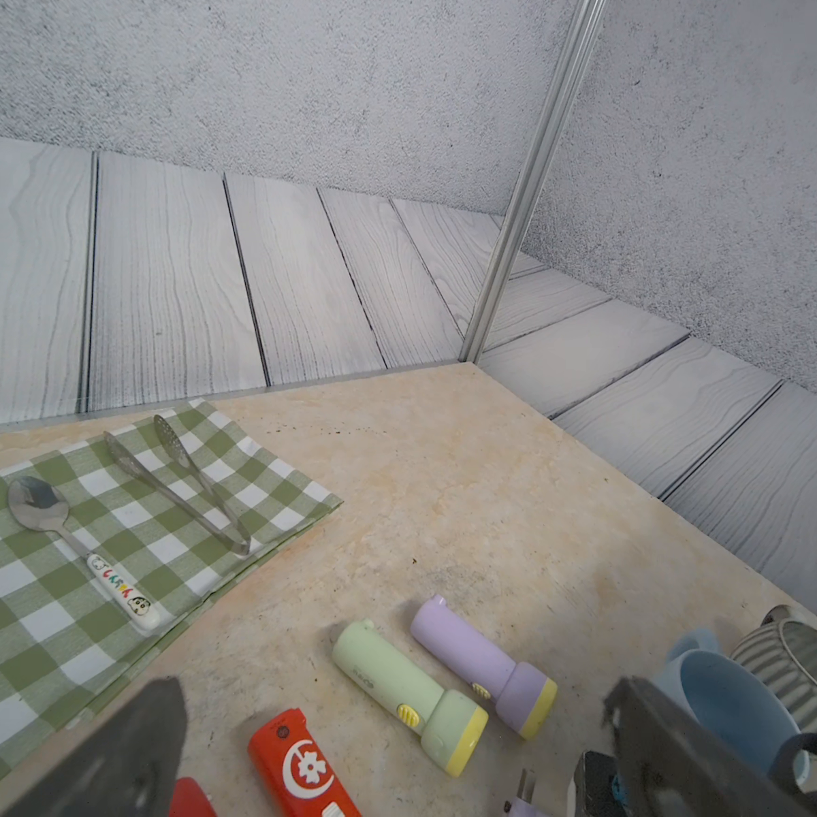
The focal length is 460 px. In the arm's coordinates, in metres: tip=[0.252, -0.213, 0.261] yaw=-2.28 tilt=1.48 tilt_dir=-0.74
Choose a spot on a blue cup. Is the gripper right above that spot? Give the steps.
Blue cup: pixel (726, 700)
Spot straight below the gripper: below the picture
Error right in the picture ≈ 0.326 m
Error up in the picture ≈ 0.142 m
Picture right, in the arm's axes = (cos(yaw), sin(yaw)) = (cos(-2.28), sin(-2.28)) = (-0.651, -0.759)
Picture up, in the arm's axes = (-sin(yaw), cos(yaw)) = (0.759, -0.651)
Move = error right × picture right + error up × picture up = 0.326 × (-0.651, -0.759) + 0.142 × (0.759, -0.651) = (-0.104, -0.340) m
New position = tip + move = (0.252, -0.213) + (-0.104, -0.340) = (0.148, -0.553) m
Length of the move = √((-0.104)² + (-0.340)²) = 0.356 m
Lined up (within 0.02 m)? 0.356 ≥ 0.02, so no
